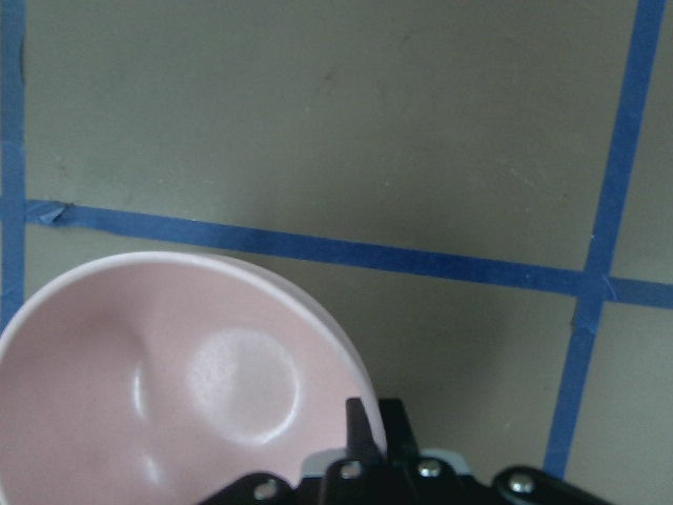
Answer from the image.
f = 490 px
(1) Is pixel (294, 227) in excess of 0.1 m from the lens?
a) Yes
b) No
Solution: a
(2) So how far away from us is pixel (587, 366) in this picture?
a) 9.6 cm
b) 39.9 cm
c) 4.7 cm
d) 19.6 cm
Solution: d
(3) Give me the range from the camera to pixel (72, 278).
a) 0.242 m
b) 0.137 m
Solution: b
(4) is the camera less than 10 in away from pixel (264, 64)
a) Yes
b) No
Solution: a
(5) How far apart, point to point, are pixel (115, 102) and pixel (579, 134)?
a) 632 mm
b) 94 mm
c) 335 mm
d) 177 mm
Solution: d
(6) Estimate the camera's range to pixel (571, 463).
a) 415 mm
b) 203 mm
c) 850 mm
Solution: b
